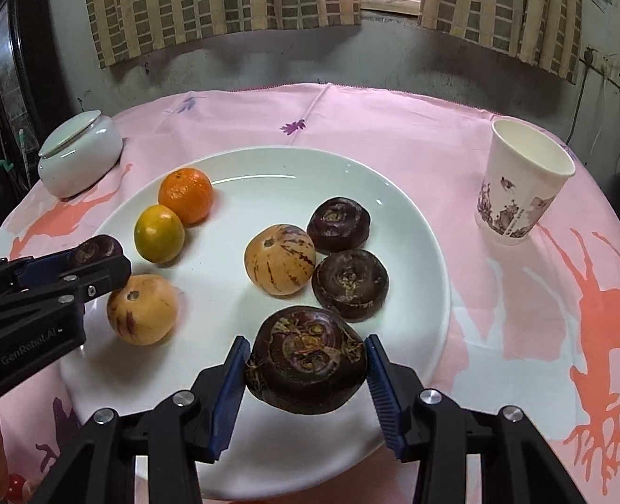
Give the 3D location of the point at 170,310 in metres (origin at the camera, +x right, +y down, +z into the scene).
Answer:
(-0.076, 0.031, 0.141)

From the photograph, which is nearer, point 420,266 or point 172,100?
point 420,266

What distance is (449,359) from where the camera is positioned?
14.4cm

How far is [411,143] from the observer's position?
278 mm

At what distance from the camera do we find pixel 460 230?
20.5 centimetres

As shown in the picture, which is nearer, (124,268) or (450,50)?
(124,268)

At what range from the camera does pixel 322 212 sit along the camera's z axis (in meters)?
0.192

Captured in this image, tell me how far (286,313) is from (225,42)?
3.088 feet

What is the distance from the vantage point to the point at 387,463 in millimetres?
111

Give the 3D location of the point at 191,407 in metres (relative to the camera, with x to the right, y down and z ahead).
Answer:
(-0.034, 0.044, 0.068)

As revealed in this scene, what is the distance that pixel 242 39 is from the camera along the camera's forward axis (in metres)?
0.693

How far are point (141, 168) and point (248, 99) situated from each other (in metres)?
0.194

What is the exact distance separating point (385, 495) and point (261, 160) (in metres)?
0.255

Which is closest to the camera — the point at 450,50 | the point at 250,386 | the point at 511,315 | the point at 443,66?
the point at 250,386

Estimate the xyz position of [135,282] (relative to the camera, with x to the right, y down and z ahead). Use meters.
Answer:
(-0.101, 0.016, 0.145)

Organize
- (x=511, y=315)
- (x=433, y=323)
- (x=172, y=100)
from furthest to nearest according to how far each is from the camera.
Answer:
1. (x=172, y=100)
2. (x=511, y=315)
3. (x=433, y=323)

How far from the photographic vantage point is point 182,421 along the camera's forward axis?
0.209 ft

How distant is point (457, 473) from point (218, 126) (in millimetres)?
384

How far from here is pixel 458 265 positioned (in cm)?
18.4

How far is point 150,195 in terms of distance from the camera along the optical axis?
21.8 cm

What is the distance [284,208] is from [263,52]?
77.7 cm

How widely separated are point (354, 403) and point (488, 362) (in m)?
0.087

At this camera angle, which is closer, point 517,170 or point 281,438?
point 281,438
